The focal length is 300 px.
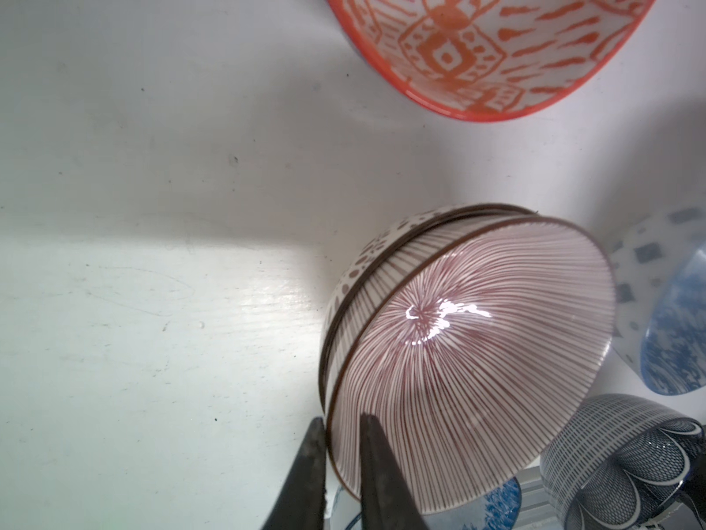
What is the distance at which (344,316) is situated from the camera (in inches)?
3.73

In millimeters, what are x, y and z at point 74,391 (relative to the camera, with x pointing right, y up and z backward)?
(-135, -57, -142)

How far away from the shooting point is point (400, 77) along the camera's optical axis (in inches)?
3.05

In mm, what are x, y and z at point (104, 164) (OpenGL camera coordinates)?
(-96, 37, -112)

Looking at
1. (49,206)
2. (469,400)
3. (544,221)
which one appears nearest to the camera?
(544,221)

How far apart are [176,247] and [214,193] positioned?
0.029 m

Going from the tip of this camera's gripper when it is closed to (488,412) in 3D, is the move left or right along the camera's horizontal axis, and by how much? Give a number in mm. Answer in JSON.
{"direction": "right", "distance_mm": 65}

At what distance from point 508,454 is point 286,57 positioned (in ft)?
0.596

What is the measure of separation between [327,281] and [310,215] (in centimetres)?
3.4

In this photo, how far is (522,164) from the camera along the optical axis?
16.1 cm

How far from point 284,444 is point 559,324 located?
16.8 cm

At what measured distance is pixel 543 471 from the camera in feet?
0.752

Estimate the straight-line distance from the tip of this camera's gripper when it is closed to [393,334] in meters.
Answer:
0.055

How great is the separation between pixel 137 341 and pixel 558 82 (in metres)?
0.195

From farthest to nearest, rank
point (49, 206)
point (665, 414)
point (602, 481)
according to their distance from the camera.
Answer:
point (602, 481), point (665, 414), point (49, 206)

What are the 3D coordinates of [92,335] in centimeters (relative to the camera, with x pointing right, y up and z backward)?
(-12.0, -3.0, -13.4)

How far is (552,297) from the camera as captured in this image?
12.1 cm

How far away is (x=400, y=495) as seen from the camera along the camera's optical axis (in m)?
0.065

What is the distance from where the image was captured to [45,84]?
100mm

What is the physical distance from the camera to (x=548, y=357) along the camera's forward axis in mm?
131

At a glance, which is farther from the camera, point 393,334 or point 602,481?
point 602,481

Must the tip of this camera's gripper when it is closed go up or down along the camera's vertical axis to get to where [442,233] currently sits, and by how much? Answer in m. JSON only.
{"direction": "up", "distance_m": 0.058}

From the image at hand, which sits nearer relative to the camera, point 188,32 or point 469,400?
point 188,32

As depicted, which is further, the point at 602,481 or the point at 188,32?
the point at 602,481

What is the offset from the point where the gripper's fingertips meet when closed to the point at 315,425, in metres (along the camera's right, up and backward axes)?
(-0.009, 0.006, 0.009)

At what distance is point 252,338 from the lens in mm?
156

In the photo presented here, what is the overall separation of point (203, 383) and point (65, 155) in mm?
113
